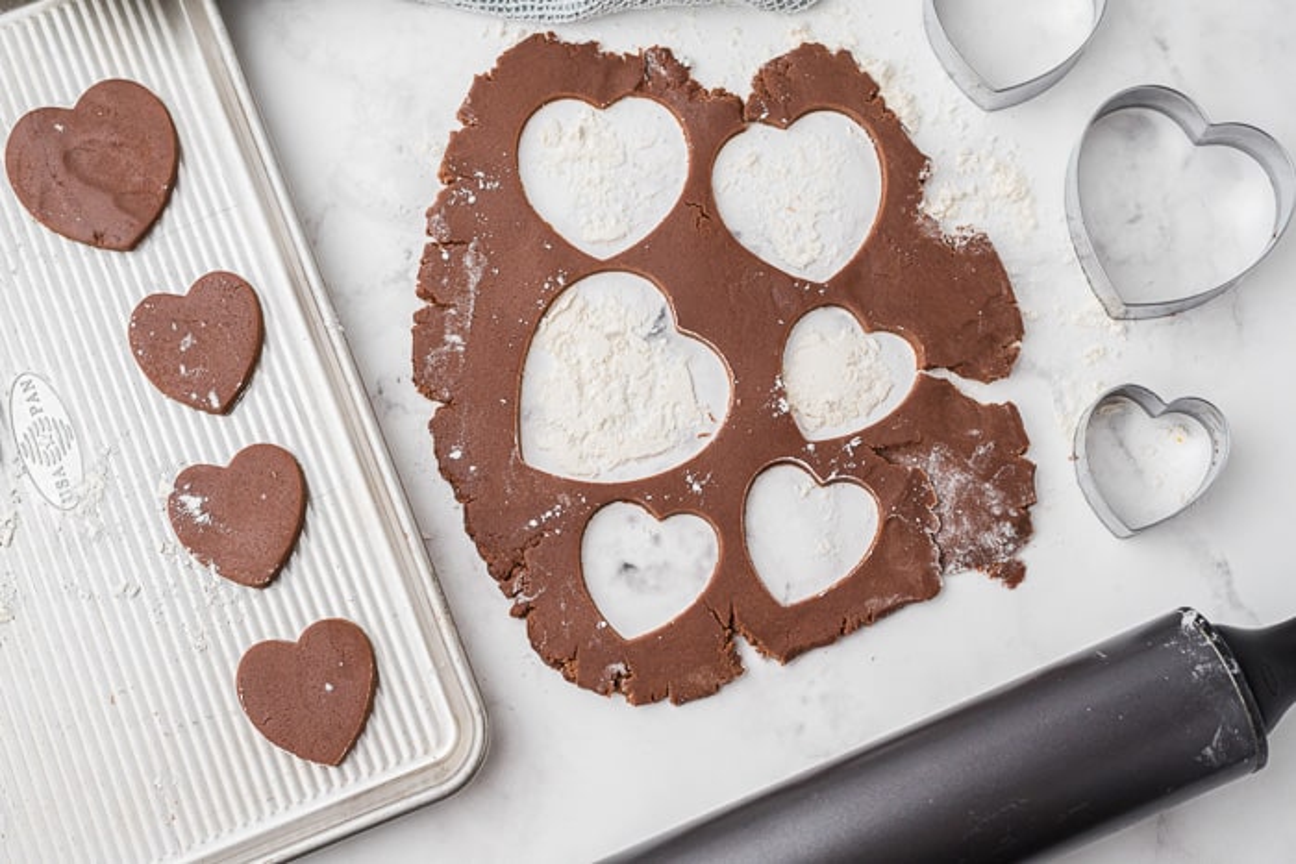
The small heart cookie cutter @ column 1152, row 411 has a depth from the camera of 74 cm.
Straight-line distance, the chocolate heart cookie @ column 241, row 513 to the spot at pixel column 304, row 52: 20 cm.
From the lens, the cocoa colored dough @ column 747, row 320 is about 74 cm away.
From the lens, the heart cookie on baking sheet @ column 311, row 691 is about 72 cm away.
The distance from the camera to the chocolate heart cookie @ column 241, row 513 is 72 cm.
